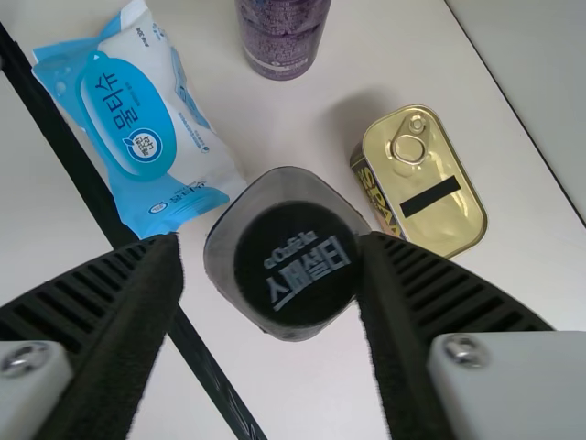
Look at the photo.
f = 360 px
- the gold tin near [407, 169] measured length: 101 mm.
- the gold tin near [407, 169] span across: 64 mm.
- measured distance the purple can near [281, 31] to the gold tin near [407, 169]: 115 mm.
